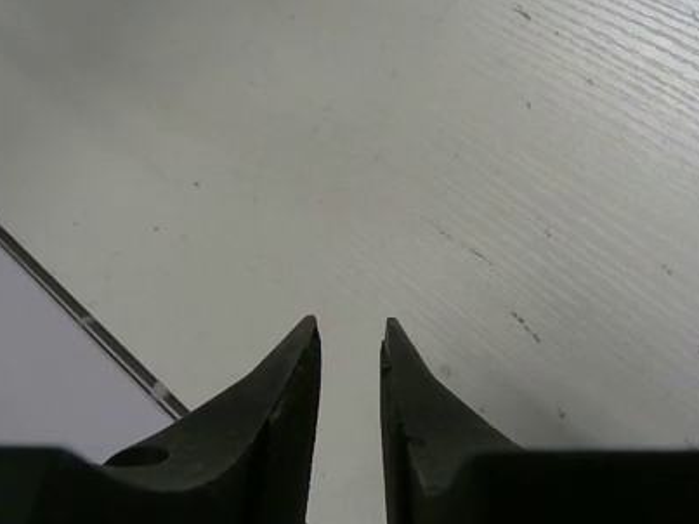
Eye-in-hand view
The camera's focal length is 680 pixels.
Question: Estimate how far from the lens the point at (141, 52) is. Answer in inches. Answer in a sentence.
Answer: The camera is separated from the point at (141, 52) by 14.2 in.

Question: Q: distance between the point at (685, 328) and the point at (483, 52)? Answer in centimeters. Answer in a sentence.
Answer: The distance from the point at (685, 328) to the point at (483, 52) is 13.4 cm.

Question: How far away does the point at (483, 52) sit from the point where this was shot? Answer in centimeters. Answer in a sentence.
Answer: The camera is separated from the point at (483, 52) by 27.6 cm.

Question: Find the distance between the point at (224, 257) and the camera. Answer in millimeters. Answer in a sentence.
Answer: The point at (224, 257) sits 342 mm from the camera.

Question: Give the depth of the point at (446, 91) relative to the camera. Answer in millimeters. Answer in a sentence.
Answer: In this image, the depth of the point at (446, 91) is roughly 285 mm.

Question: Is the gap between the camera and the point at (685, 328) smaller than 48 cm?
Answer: Yes

